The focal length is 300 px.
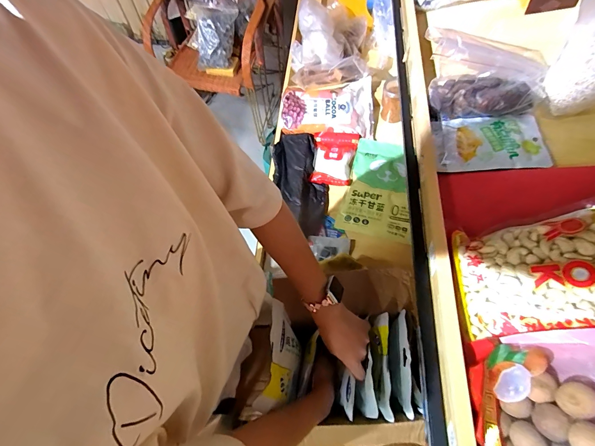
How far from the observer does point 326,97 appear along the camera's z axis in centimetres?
100.9

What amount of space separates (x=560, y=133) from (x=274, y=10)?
58.66 inches

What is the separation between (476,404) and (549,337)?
95 millimetres

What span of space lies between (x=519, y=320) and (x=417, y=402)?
0.273 metres

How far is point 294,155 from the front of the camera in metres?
0.954

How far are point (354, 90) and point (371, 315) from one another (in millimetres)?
776

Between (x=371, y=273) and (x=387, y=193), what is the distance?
39.2 cm

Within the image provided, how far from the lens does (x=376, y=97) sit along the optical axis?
1.058 m

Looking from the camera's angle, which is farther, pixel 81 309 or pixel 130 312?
pixel 130 312

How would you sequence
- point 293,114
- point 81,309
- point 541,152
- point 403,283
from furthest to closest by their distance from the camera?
point 293,114 > point 403,283 > point 541,152 > point 81,309

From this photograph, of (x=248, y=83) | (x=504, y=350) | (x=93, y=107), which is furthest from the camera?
(x=248, y=83)

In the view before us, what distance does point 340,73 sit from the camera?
3.506ft

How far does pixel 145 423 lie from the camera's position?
0.211 metres

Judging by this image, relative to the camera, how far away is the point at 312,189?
927 mm

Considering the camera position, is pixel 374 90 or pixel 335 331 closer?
pixel 335 331

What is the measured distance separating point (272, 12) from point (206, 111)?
153.5 cm

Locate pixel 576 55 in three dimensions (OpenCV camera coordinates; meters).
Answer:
(0.376, -0.226, 0.405)

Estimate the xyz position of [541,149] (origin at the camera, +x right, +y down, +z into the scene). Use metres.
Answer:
(0.365, -0.109, 0.449)

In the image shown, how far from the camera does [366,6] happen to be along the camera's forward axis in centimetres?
116.9

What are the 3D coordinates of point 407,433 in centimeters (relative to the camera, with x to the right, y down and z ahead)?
(17.8, 34.0, 48.6)

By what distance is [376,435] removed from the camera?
1.610ft

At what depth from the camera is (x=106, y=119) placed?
213 mm

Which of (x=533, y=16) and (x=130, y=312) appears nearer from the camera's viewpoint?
(x=130, y=312)
